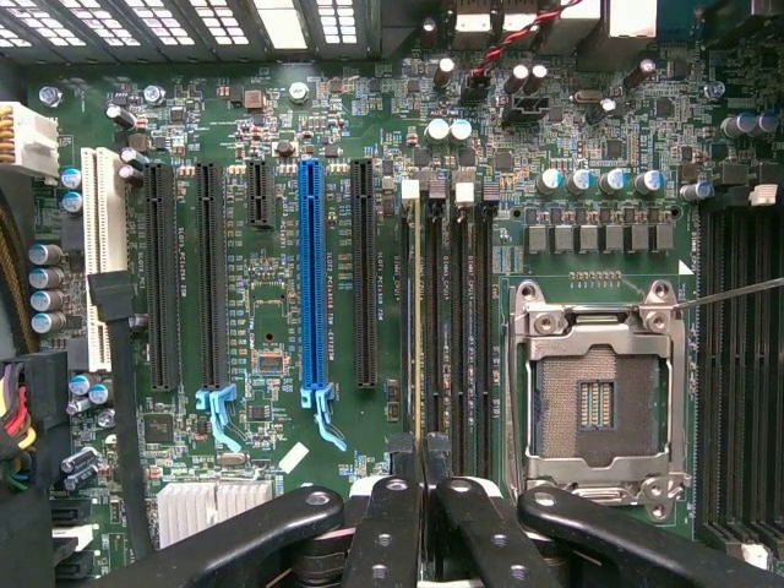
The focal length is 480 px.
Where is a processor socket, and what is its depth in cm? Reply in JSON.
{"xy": [594, 395], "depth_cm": 20.2}
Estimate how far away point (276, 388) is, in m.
0.201
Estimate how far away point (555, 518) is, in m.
0.093
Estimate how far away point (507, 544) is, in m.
0.083
